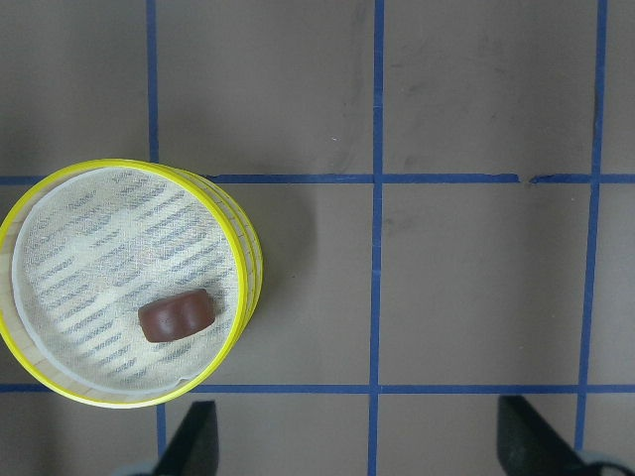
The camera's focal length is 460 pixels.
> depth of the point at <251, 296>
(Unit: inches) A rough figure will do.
17
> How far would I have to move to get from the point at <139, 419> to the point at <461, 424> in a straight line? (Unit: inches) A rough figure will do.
15
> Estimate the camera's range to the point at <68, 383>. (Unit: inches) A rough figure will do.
16
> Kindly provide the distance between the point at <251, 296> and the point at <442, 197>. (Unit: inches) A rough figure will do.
9
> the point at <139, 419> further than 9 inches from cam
yep
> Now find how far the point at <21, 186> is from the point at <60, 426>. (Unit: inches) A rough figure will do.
11
